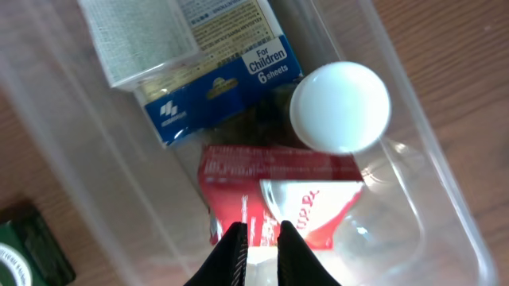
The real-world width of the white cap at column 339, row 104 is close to 0.03m.
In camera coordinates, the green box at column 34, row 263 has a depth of 0.18m.
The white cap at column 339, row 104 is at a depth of 0.08m.
